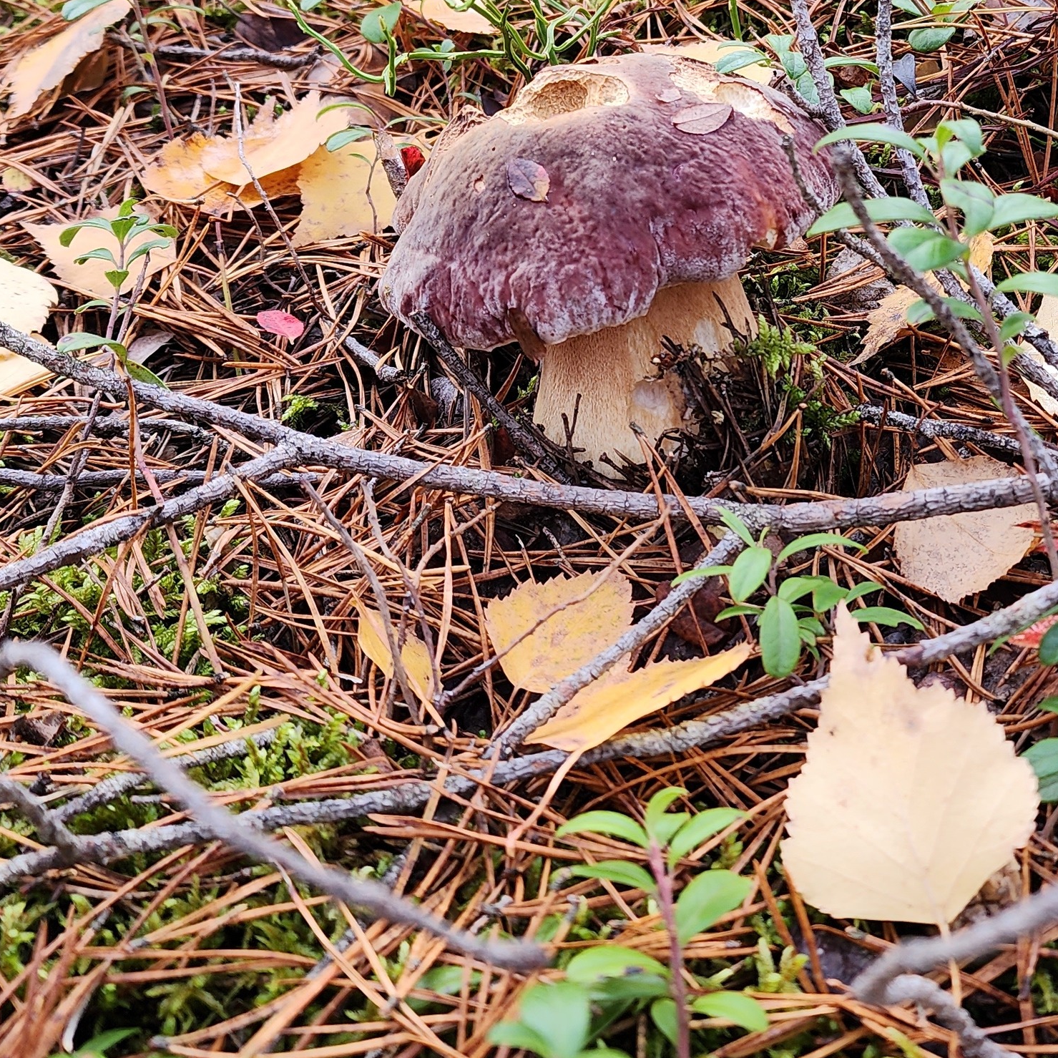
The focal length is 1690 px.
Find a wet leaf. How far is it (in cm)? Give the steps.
Pixel: (900, 795)
Endpoints: (845, 608), (918, 923)
Apparent size = √((918 - 845)² + (923 - 608)²) = 323 px
True size ≈ 4.7 cm
Depth = focal length × true size / apparent size = 1690 × 4.7 / 323 = 24.6 cm
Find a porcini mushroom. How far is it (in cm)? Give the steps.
Pixel: (609, 231)
Endpoints: (452, 340), (796, 106)
Apparent size = √((796 - 452)² + (340 - 106)²) = 416 px
True size ≈ 7.8 cm
Depth = focal length × true size / apparent size = 1690 × 7.8 / 416 = 31.7 cm
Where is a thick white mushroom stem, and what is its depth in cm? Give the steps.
Pixel: (629, 379)
Endpoints: (551, 441), (741, 285)
Apparent size = √((741 - 551)² + (441 - 285)²) = 246 px
True size ≈ 5.0 cm
Depth = focal length × true size / apparent size = 1690 × 5.0 / 246 = 34.3 cm
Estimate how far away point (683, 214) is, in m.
0.312
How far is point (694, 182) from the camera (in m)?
0.315
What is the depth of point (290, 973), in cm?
26.1
